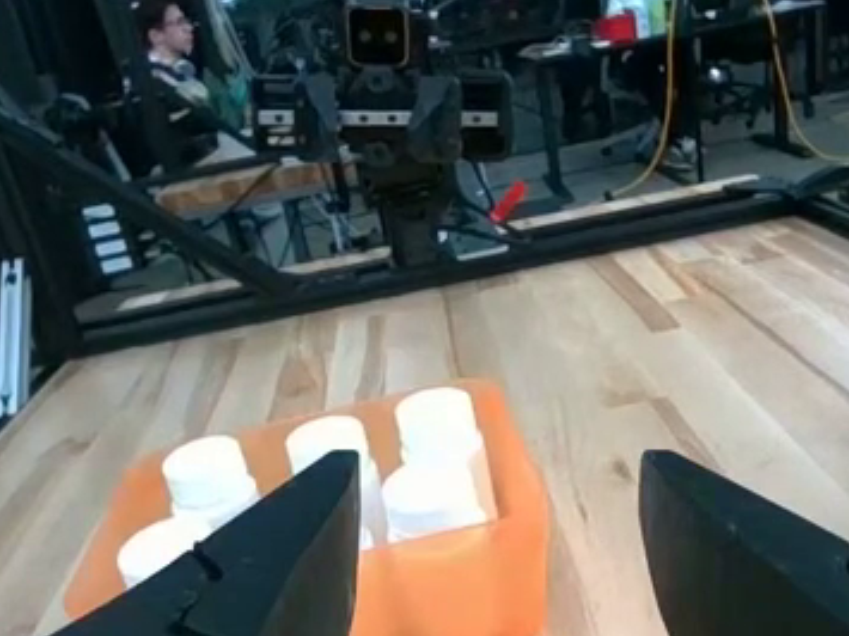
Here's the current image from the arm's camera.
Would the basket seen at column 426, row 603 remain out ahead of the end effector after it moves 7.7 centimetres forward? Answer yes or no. Yes.
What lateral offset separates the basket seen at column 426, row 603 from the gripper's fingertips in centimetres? Left: 1.7 centimetres.
